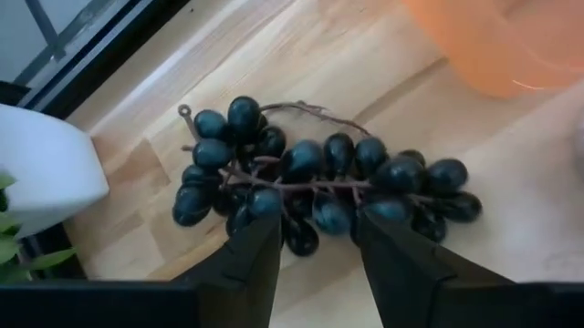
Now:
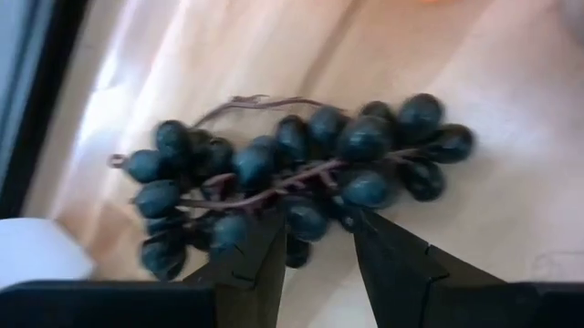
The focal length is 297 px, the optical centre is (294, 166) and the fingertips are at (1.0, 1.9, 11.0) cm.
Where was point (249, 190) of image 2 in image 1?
[286, 179]
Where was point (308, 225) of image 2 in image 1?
[334, 222]
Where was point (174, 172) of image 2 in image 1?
[232, 139]
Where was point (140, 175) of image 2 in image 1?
[204, 129]
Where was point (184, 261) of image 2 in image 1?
[207, 213]
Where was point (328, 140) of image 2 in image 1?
[370, 165]
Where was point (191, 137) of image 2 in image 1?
[259, 116]
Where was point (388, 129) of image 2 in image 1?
[420, 175]
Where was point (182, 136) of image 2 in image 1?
[254, 112]
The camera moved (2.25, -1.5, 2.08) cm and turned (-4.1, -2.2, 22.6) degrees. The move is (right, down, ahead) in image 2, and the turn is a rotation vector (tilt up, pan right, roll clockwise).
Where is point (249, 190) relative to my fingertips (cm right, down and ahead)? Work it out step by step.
In image 1: (286, 179)
Lens distortion: small
Corrected for the turn = (286, 179) rotated by (4.1, 2.2, -22.6) degrees = (299, 158)
Shift in x = 299 − 249 = 50 px
Pixels from centre = 299 − 294 = 5 px
Depth = (focal length × move right − pixels from centre × move ahead) ÷ shift = (297 × 2.25 − 5 × 2.08) ÷ 50 = (668.25 − 10.4) ÷ 50 = 657.85 ÷ 50 = 13.2 cm
Right of the camera = (x − centre x) × depth ÷ focal length = (249 − 294) × 13.2 ÷ 297 = -2.0 cm
Down from the camera = (y − centre y) × depth ÷ focal length = (190 − 166) × 13.2 ÷ 297 = 1.1 cm
From the fingertips = (right, down, depth) − fingertips = (-2.0, 1.1, 13.2) − (1.0, 1.9, 11.0) = (-3.0, -0.8, 2.2) cm
Between the fingers? no
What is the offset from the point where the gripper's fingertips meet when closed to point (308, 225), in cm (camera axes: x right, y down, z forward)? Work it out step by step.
In image 1: (334, 222)
Lens distortion: small
Corrected for the turn = (334, 222) rotated by (4.1, 2.2, -22.6) degrees = (359, 179)
Shift in x = 359 − 308 = 51 px
Pixels from centre = 359 − 294 = 65 px
Depth = (focal length × move right − pixels from centre × move ahead) ÷ shift = (297 × 2.25 − 65 × 2.08) ÷ 51 = (668.25 − 135.2) ÷ 51 = 533.05 ÷ 51 = 10.5 cm
Right of the camera = (x − centre x) × depth ÷ focal length = (308 − 294) × 10.5 ÷ 297 = 0.5 cm
Down from the camera = (y − centre y) × depth ÷ focal length = (225 − 166) × 10.5 ÷ 297 = 2.1 cm
From the fingertips = (right, down, depth) − fingertips = (0.5, 2.1, 10.5) − (1.0, 1.9, 11.0) = (-0.5, 0.2, -0.5) cm
Between the fingers? yes
